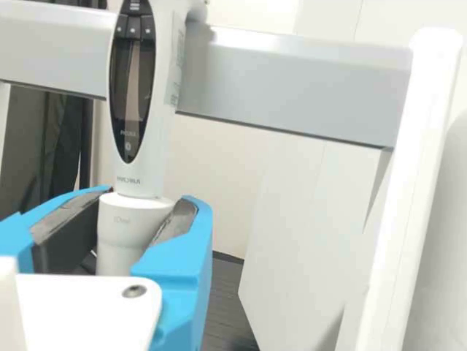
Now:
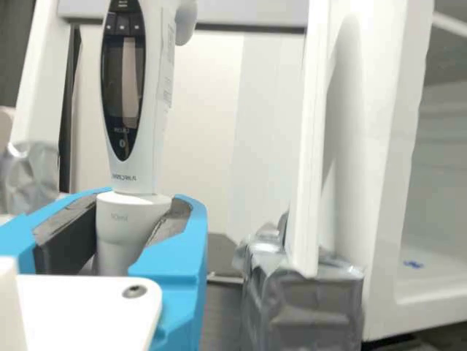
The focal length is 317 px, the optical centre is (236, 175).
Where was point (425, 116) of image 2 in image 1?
out of view
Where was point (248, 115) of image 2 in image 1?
[281, 166]
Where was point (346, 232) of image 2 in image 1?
out of view
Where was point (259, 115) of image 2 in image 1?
[294, 179]
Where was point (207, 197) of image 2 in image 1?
[233, 200]
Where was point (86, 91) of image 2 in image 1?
hidden
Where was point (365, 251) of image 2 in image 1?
out of view
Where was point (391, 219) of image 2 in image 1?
out of view
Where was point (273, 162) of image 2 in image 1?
[305, 268]
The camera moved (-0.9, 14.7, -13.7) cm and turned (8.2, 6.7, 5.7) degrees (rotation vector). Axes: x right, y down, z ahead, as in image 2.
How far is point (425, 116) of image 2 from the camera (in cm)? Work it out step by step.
In image 1: out of view, so can't triangulate
Estimated depth ≈ 57.1 cm
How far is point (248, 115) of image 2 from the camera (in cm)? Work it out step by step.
In image 1: (281, 166)
Lens distortion: small
Corrected for the turn = (281, 166) rotated by (-8.2, -6.7, -5.7) degrees = (245, 209)
Parallax in y = 209 − 115 = 94 px
Pixels from centre = 209 − 175 = 34 px
Depth = (focal length × move down − pixels from centre × move ahead) / parallax = (317 × 14.7 − 34 × (-13.7)) / 94 = (4659.9 − (-465.8)) / 94 = 5125.7 / 94 = 54.5 cm
